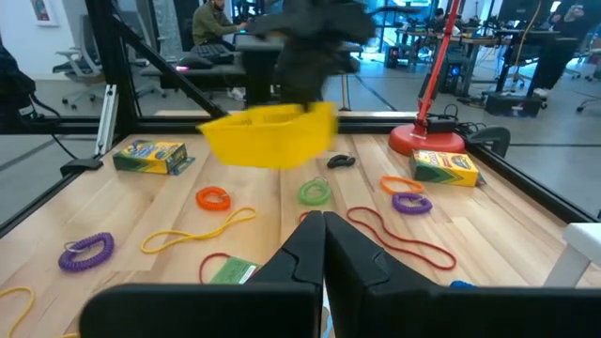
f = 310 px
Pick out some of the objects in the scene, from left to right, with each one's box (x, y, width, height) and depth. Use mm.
- purple spiral wristband: [58, 233, 57, 39]; 319 mm
- yellow crayon box: [113, 140, 76, 35]; 511 mm
- yellow cord loop: [141, 207, 115, 47]; 366 mm
- orange rubber band: [195, 187, 36, 24]; 432 mm
- green card: [209, 257, 51, 27]; 285 mm
- green spiral wristband: [298, 177, 33, 29]; 489 mm
- black plastic clip: [327, 155, 29, 14]; 552 mm
- red lamp: [389, 0, 76, 156]; 611 mm
- purple spiral wristband: [392, 192, 41, 23]; 426 mm
- yellow crayon box: [409, 150, 70, 37]; 500 mm

